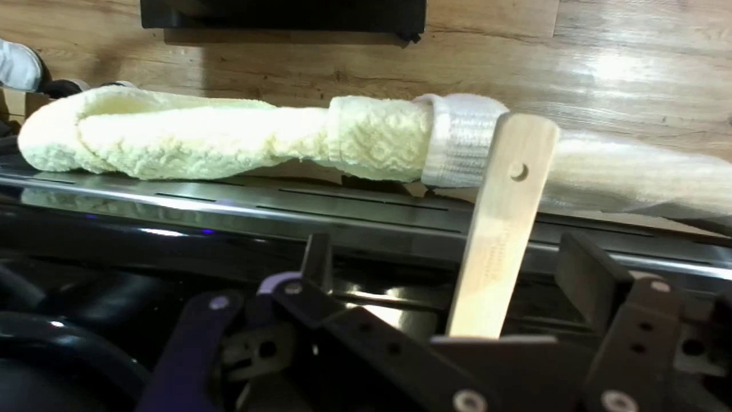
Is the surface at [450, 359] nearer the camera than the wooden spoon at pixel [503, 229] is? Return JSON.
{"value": true}
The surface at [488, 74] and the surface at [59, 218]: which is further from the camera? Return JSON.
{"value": "surface at [488, 74]"}
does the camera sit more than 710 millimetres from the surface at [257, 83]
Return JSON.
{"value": true}
